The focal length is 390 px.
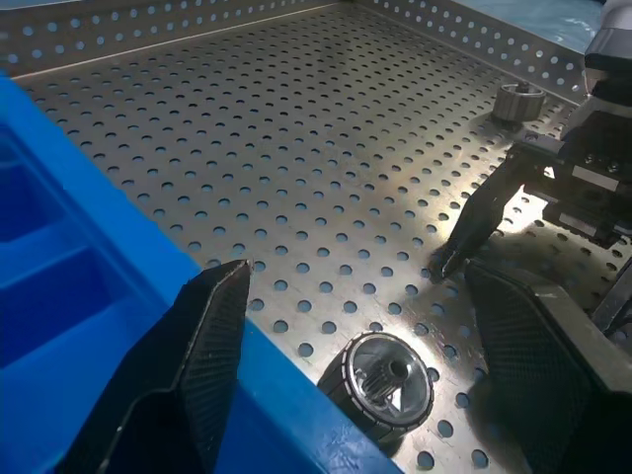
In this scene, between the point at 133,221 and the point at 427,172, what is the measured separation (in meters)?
0.197

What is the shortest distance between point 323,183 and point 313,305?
8.5 cm

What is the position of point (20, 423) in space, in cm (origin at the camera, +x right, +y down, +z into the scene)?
(-9.6, 6.0, 12.1)

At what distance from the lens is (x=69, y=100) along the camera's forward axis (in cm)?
25.2

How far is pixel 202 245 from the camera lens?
186 millimetres

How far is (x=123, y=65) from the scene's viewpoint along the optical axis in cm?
29.2

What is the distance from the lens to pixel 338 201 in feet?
0.729

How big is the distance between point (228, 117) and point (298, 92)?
6.7 centimetres

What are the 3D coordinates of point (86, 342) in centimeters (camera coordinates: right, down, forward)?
(-8.5, 3.9, 13.9)

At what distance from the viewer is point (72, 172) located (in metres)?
0.123

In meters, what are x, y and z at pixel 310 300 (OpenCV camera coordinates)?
(-0.004, 0.029, 0.176)

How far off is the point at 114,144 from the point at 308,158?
11.7 cm

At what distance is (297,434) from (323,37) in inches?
15.26

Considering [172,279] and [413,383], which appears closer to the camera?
[172,279]

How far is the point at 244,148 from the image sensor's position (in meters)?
0.242

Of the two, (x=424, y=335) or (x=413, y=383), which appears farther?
(x=424, y=335)

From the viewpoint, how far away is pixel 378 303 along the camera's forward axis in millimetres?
180

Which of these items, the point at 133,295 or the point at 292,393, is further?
the point at 133,295

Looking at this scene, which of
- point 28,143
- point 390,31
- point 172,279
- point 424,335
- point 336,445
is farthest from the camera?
point 390,31

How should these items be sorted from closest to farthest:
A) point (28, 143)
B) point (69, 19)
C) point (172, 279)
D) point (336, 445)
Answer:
1. point (336, 445)
2. point (172, 279)
3. point (28, 143)
4. point (69, 19)

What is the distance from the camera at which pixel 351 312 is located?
0.177 metres

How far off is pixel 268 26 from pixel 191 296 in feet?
1.236

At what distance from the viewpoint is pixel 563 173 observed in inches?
7.27
